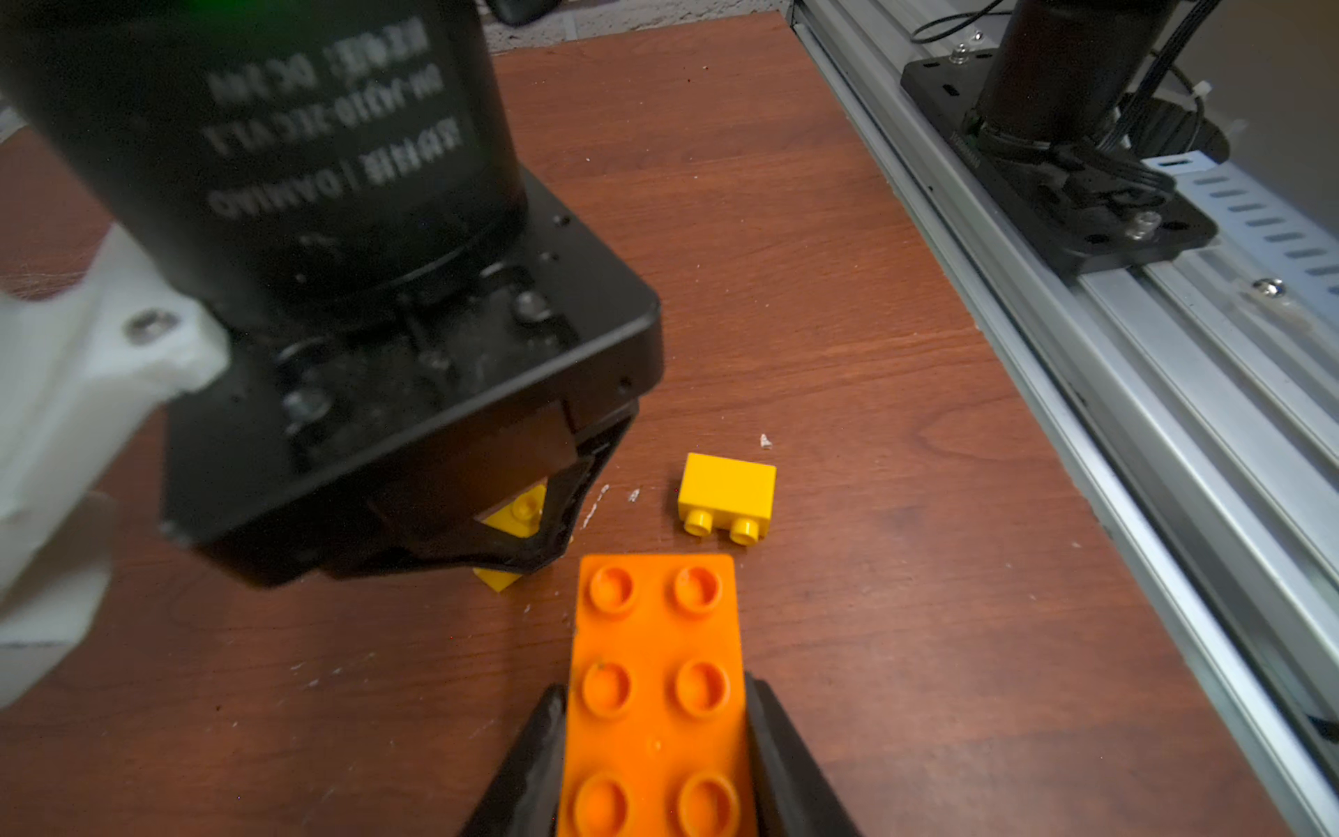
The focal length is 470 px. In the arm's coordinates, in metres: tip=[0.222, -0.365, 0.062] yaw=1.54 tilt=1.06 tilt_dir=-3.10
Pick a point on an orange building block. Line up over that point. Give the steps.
Orange building block: at (652, 623)
Spot straight below the gripper: (660, 696)
Gap right in the image ≈ 0.001 m
Gap up in the image ≈ 0.010 m
Image right, in the arm's axes = (cos(yaw), sin(yaw)) = (cos(1.54), sin(1.54)) = (0.031, 1.000)
Image up, in the arm's axes = (-sin(yaw), cos(yaw)) = (-1.000, 0.031)
Move = gap right × image right + gap up × image up = 0.001 × (0.031, 1.000) + 0.010 × (-1.000, 0.031) = (-0.010, 0.001) m
New position = tip + move = (0.222, -0.365) + (-0.010, 0.001) = (0.212, -0.364) m
Distance to move = √((-0.010)² + 0.001²) = 0.010 m
Lined up before moving (within 0.02 m)? 0.010 < 0.02, so yes
